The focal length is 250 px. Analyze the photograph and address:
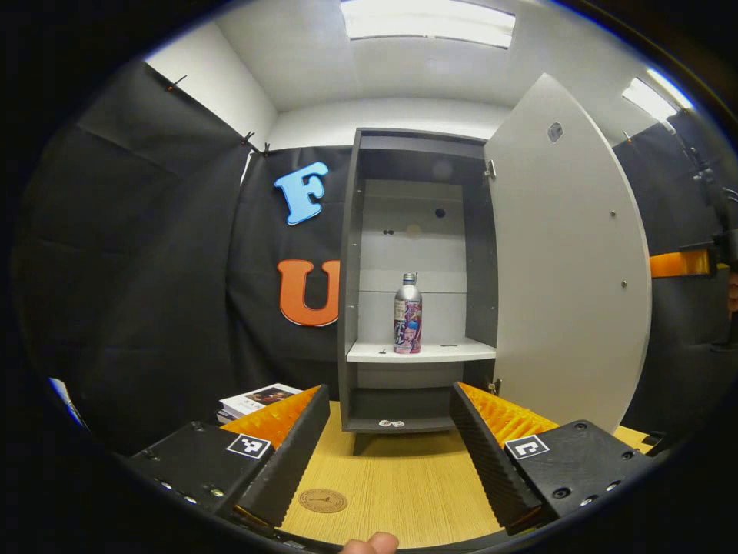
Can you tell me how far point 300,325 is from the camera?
0.932 meters

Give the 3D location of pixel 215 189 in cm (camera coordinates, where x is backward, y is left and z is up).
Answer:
(-86.4, 68.4, 42.6)

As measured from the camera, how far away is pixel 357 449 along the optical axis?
51.4cm

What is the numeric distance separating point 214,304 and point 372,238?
2.316ft

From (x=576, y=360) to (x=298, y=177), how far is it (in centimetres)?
126.2

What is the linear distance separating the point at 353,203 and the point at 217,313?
76.6 centimetres

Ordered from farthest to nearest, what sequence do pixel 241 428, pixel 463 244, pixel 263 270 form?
1. pixel 263 270
2. pixel 463 244
3. pixel 241 428

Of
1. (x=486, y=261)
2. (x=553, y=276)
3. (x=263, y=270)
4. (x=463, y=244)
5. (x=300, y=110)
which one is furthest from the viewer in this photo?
(x=300, y=110)

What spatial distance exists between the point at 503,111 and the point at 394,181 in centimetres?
172.4

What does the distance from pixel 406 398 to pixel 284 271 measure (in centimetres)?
71.6

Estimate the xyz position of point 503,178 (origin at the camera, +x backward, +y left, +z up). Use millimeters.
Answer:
(-455, -298, 258)

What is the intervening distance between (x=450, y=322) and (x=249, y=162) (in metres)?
1.276

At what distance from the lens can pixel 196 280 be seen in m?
0.797

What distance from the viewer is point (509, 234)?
17.67 inches

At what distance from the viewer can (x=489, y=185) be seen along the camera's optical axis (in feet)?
1.762

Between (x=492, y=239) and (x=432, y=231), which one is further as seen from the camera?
(x=432, y=231)

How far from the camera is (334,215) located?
3.425 ft

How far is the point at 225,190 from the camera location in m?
0.913

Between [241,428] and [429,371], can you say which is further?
[429,371]

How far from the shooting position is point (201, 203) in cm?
80.8

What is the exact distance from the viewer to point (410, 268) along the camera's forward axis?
76.3 centimetres

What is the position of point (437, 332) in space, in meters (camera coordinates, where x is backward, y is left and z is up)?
(-0.734, -0.211, -0.198)

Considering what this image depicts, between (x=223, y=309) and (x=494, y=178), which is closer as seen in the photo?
(x=494, y=178)
